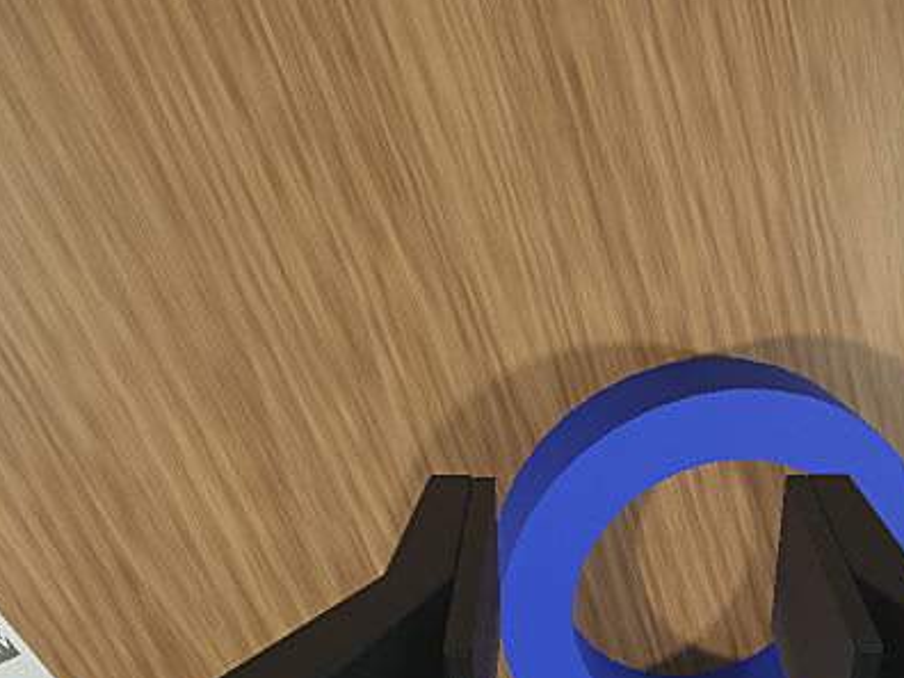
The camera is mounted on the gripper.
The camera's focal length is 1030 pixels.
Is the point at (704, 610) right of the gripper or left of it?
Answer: Right
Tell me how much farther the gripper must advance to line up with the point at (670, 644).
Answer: Roughly 12.8 cm
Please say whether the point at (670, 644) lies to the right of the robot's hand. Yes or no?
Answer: Yes
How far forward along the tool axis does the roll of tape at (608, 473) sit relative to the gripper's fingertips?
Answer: Roughly 10.5 cm
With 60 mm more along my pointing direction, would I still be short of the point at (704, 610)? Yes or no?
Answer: Yes
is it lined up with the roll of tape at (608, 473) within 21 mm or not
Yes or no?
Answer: No
